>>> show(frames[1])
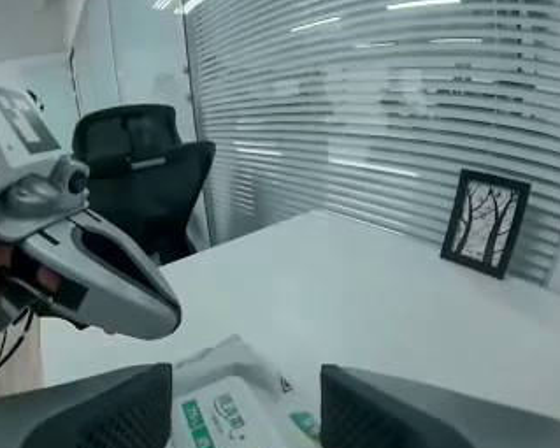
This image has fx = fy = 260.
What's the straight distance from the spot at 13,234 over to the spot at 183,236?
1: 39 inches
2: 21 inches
1
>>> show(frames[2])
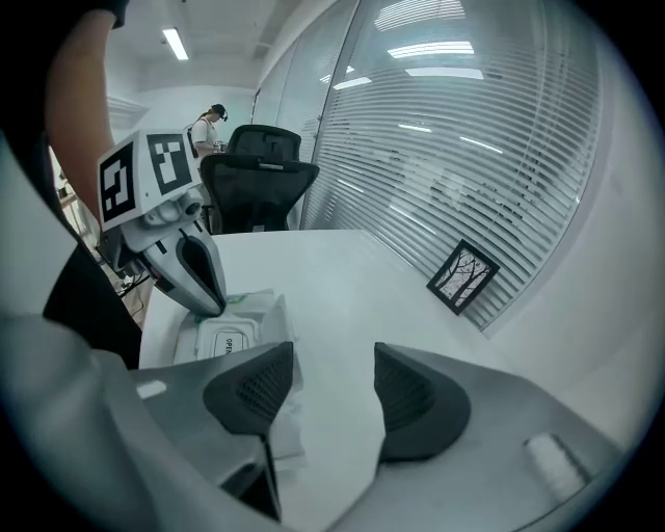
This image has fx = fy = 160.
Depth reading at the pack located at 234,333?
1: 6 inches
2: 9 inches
1
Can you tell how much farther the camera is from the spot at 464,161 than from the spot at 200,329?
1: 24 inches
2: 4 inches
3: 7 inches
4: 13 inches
3
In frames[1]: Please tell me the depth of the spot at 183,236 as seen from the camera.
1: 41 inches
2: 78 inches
1
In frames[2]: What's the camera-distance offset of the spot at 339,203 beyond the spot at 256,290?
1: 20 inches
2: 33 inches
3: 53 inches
1
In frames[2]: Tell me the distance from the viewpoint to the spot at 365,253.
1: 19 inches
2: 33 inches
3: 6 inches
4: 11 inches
1
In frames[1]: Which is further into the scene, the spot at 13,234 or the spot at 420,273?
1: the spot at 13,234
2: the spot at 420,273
2
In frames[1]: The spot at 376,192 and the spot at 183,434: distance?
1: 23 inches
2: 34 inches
1
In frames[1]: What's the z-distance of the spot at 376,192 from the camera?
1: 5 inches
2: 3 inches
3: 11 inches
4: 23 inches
4
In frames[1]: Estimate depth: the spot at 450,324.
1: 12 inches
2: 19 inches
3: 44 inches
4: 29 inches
1
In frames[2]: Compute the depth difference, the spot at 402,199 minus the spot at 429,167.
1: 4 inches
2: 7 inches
1
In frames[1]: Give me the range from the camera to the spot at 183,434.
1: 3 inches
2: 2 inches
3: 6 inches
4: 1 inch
3
